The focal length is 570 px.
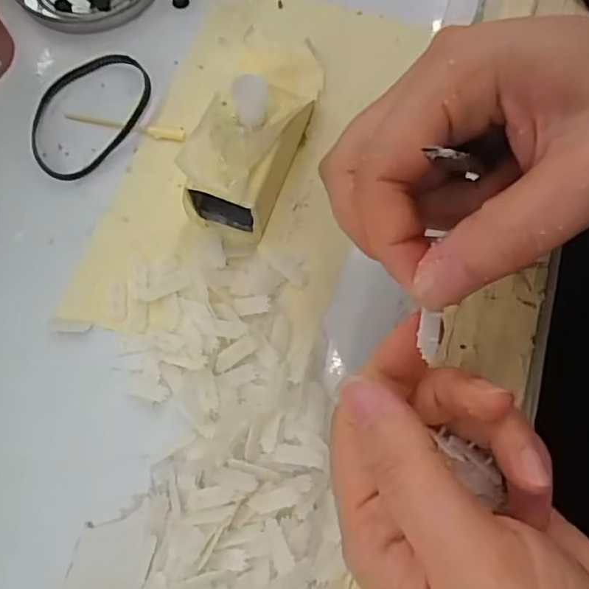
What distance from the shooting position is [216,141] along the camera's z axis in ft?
0.755

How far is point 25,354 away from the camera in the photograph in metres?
0.235

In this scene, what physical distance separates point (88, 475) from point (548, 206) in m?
0.188

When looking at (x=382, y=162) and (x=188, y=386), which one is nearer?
(x=382, y=162)

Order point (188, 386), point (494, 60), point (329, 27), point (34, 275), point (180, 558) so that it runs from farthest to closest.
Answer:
point (329, 27)
point (34, 275)
point (188, 386)
point (180, 558)
point (494, 60)

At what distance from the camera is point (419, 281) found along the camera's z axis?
159 mm

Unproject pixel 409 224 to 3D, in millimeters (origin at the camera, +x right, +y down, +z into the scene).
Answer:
(33, -20, 164)

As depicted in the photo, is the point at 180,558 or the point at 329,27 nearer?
the point at 180,558

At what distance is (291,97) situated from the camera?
23.7 cm

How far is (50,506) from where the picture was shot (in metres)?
0.216

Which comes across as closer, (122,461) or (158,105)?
(122,461)

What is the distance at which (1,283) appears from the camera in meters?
0.247

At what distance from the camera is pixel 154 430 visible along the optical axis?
22.4cm

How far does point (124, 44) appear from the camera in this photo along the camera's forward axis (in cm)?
28.8

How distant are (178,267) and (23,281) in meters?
0.068

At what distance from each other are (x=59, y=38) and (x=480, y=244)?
248 mm

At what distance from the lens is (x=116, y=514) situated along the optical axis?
21.4cm

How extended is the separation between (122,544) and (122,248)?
4.76 inches

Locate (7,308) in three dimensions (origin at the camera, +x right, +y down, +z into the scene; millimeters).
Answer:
(-123, 6, 243)

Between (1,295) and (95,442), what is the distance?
0.078 m

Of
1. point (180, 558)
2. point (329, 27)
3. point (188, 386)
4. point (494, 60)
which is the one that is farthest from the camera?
point (329, 27)

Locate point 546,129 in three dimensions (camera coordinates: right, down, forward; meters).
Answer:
(0.070, -0.046, 0.156)

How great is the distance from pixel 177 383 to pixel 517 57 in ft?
0.537
